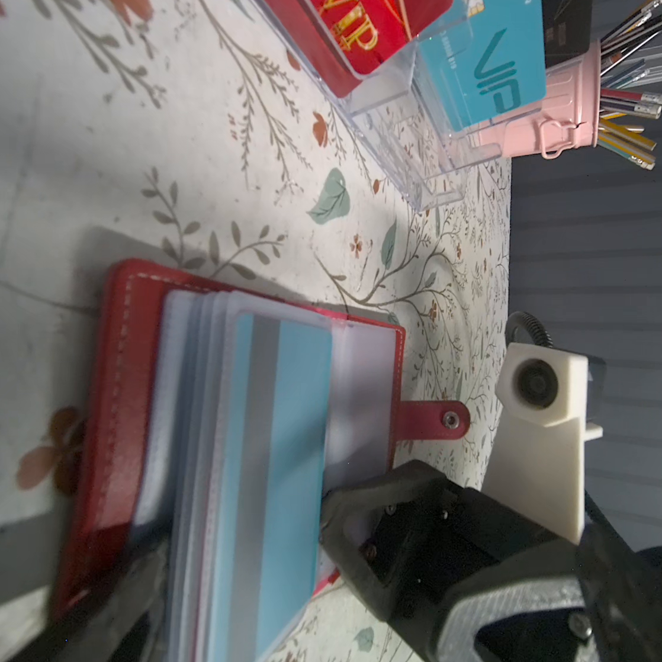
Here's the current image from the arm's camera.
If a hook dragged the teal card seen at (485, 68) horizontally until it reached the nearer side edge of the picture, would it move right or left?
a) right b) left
a
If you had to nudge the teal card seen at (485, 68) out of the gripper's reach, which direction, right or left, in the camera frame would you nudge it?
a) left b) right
b
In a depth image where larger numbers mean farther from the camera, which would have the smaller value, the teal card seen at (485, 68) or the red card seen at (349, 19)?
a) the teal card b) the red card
b
